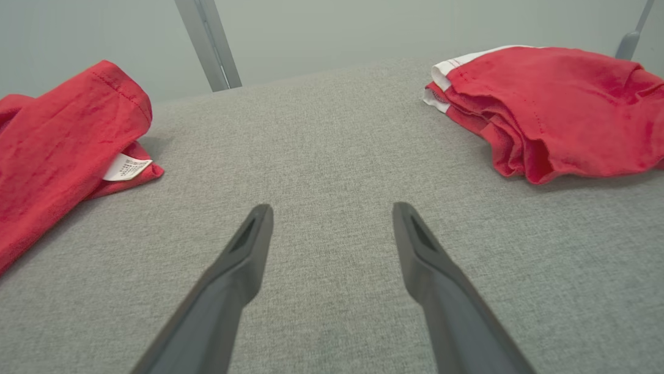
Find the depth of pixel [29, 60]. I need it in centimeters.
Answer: Pixel [29, 60] is at a depth of 60.6 cm.
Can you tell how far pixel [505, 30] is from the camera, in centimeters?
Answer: Measured from the camera, pixel [505, 30] is 70.0 cm away.
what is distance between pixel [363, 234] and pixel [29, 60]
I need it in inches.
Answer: The distance separating pixel [363, 234] and pixel [29, 60] is roughly 34.1 in.
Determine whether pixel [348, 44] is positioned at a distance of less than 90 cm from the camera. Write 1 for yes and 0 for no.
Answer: 1
